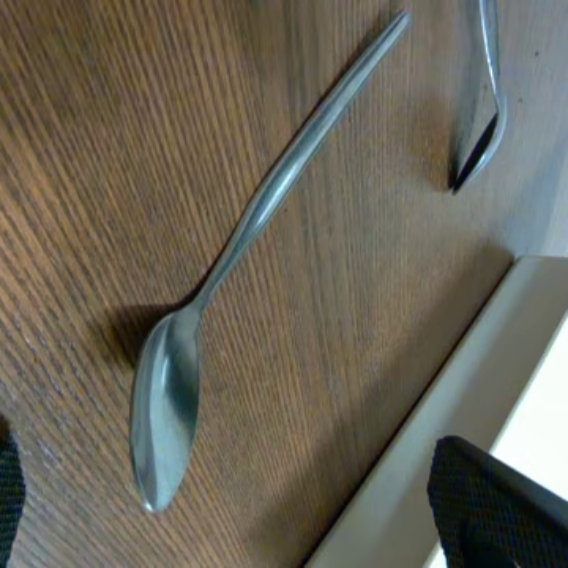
Toward the metal utensil seen at (482, 155), does the spoon seen at (166, 392) need to move up or down in the image? -> up
Okay, so there's the spoon seen at (166, 392). Is the metal utensil seen at (482, 155) farther from the camera than that, or closer? -> farther
With the gripper camera fixed, should the spoon seen at (166, 392) be shifted right or left to centre it horizontally? -> right
Consider the spoon seen at (166, 392). Is the metal utensil seen at (482, 155) to its right or its left in the image? -> right
